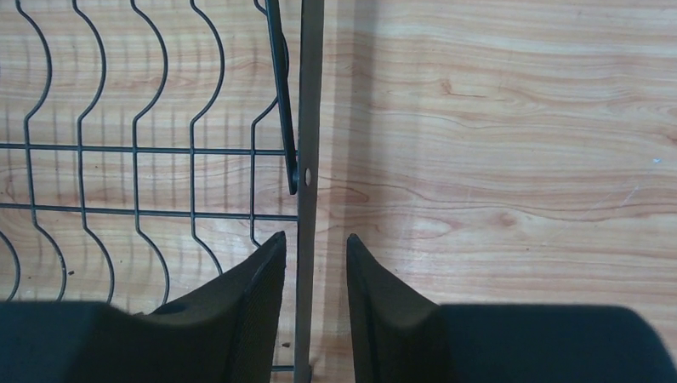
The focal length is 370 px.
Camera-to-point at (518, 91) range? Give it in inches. Maybe 8.1 inches.
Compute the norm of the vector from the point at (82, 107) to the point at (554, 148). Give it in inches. It comes to 11.5 inches.
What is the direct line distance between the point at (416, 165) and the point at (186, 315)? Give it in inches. About 6.7 inches apart.
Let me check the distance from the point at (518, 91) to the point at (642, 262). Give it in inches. My estimate is 4.7 inches.
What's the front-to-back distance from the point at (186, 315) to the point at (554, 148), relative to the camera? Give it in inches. Looks like 5.5 inches.
